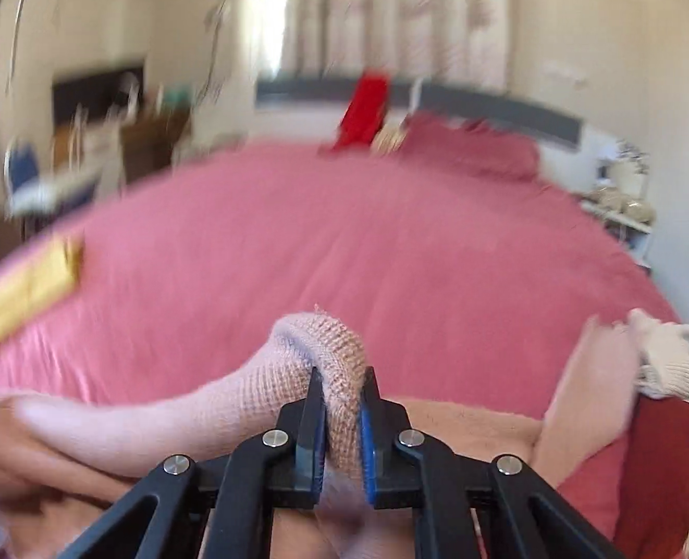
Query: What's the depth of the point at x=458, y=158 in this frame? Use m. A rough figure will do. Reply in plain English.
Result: It's roughly 1.3 m from the lens.
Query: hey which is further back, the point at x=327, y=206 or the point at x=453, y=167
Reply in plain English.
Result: The point at x=453, y=167, I'd say.
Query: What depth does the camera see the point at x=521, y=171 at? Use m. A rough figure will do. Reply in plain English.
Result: 1.3 m, roughly.
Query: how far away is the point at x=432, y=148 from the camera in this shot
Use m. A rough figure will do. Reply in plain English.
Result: 1.4 m, roughly.
